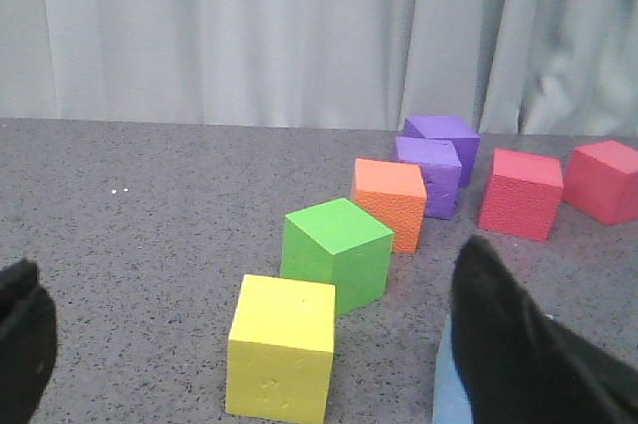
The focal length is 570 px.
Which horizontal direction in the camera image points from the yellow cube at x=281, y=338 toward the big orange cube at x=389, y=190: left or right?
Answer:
right
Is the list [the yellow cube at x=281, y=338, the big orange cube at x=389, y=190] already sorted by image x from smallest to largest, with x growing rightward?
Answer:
yes
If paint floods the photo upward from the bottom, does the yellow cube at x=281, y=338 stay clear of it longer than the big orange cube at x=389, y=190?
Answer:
no
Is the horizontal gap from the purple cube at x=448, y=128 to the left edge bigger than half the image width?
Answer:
yes
